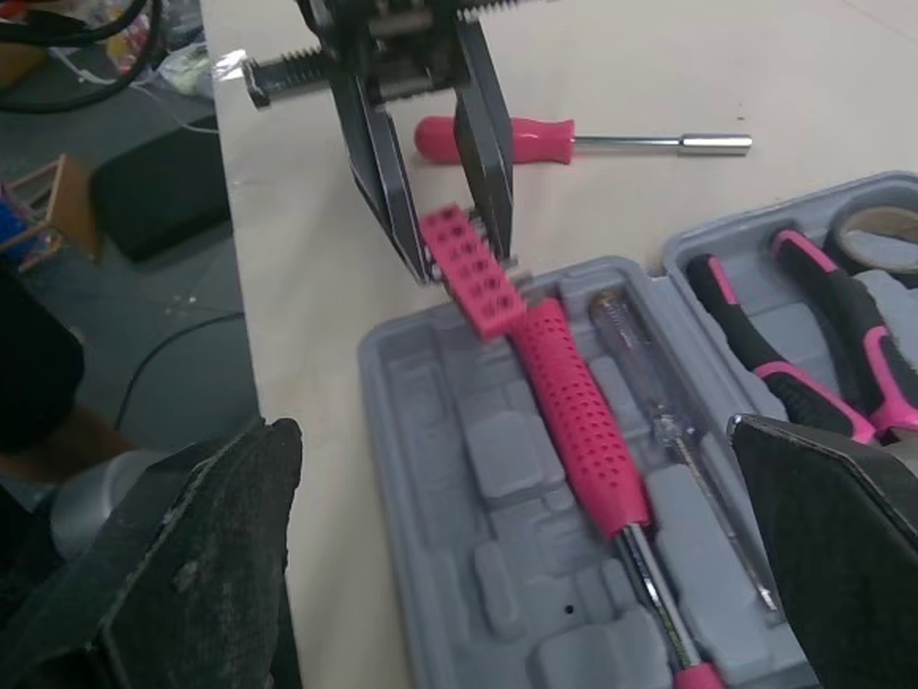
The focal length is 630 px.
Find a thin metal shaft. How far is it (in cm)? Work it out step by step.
Position in the image: (701, 143)
Edges: (575, 144), (752, 144)
Apparent size = 752 − 575 = 177 px
True size ≈ 8.7 cm
Distance from the camera = focal length × true size / apparent size = 630 × 8.7 / 177 = 31.0 cm
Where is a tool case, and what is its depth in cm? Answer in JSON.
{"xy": [535, 650], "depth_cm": 17.7}
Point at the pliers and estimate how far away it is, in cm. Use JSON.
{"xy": [898, 403], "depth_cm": 19.5}
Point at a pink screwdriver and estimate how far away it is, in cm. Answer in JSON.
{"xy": [540, 141], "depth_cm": 31.9}
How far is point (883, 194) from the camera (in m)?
0.26
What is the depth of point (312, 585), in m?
0.21
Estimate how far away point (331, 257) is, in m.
0.31
